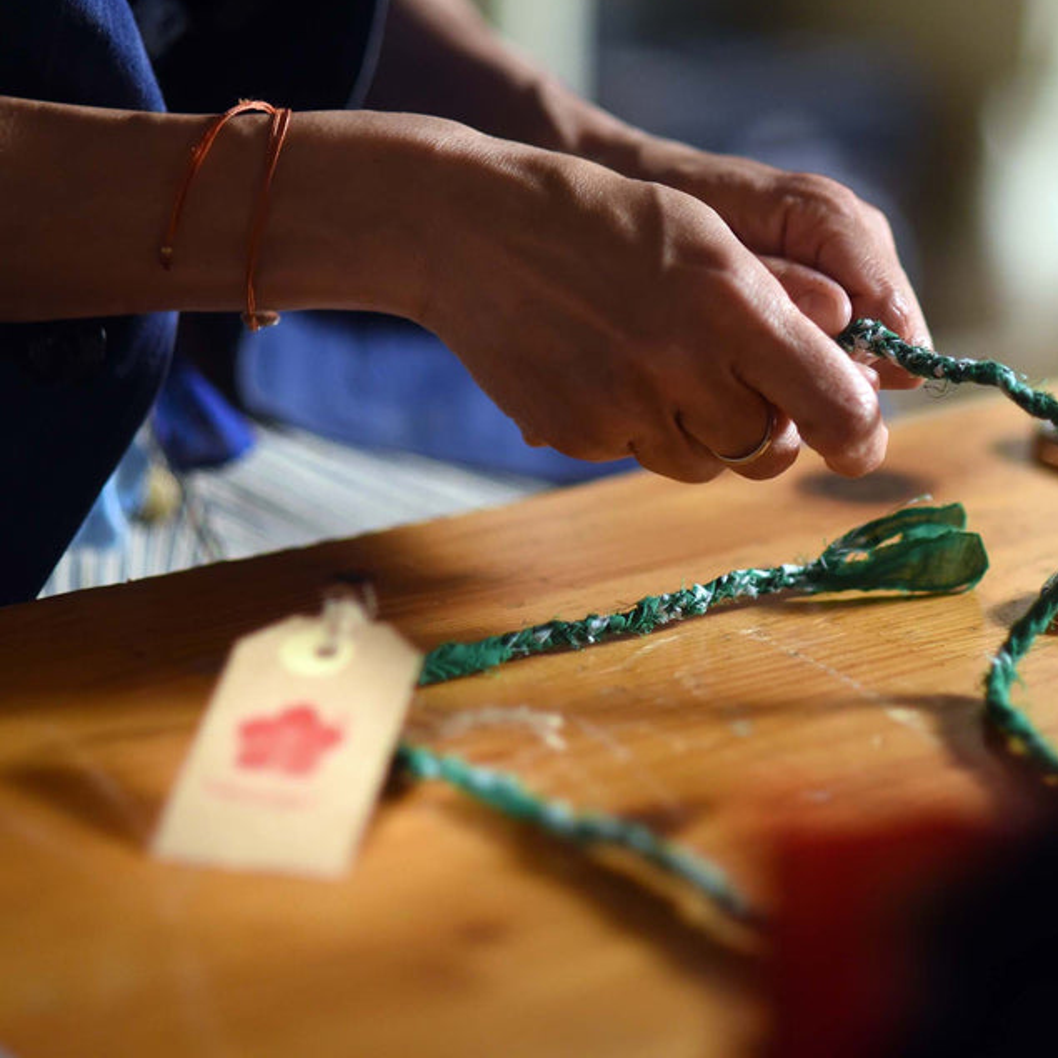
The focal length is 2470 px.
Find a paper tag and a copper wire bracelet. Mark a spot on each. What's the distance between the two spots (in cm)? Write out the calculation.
Paper tag: pixel (294, 745), depth ≈ 67.7 cm
Copper wire bracelet: pixel (260, 199), depth ≈ 77.9 cm
Difference in the image plane ≈ 16.0 cm
Depth difference = 77.9 - 67.7 = 10.2 cm
Straight-line distance = √(difference in the image plane² + depth difference²) = √(16.0² + 10.2²) = 19.0 cm
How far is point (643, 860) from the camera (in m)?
0.657
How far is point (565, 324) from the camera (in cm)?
76.3
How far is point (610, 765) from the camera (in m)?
0.699
